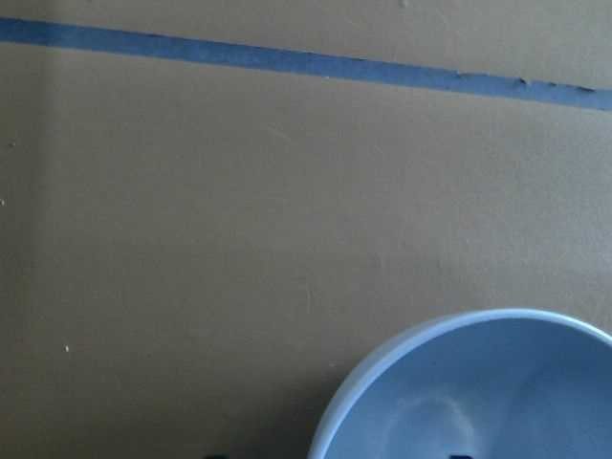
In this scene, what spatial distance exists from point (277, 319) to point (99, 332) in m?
0.072

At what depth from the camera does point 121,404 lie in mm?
179

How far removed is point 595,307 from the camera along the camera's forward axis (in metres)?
0.206

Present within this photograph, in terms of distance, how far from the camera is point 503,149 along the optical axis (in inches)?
7.99

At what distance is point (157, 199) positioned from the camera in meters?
0.184

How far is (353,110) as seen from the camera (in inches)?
7.68

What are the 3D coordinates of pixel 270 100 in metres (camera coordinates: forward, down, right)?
(0.191, -0.056, -0.016)

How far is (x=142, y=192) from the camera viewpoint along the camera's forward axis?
0.183 m

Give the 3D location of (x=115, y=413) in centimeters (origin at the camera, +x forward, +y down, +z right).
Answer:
(17.9, 7.3, -7.7)

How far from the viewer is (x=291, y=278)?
0.189 metres

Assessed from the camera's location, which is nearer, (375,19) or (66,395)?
(66,395)

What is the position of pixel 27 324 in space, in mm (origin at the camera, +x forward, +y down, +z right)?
(176, 37, -111)

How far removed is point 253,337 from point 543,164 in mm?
153

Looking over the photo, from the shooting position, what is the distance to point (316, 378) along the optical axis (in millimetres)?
189

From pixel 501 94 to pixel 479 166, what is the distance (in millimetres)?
36

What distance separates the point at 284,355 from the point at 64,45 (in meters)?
0.157

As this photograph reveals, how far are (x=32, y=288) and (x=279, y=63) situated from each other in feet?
0.449

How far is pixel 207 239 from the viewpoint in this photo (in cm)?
18.6

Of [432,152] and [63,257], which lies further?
[432,152]

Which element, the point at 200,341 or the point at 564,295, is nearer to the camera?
the point at 200,341

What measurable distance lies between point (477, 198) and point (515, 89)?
0.054 m
